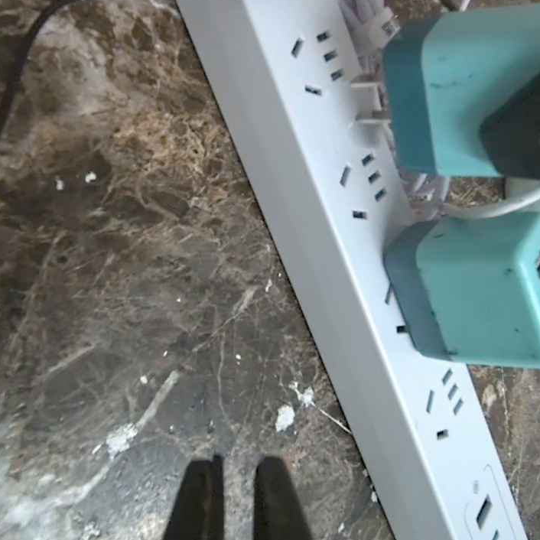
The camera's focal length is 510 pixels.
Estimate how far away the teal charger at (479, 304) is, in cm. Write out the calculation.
Real span ≈ 4.4 cm
Endpoints: (473, 219), (484, 364)
Span in pixels = sqrt((484 - 473)^2 + (364 - 219)^2) = 145 px
Distance = focal length * real span / span in pixels = 510 * 4.4 / 145 = 15.5 cm
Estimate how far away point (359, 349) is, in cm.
18.1
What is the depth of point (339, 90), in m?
0.175
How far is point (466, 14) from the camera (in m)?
0.144
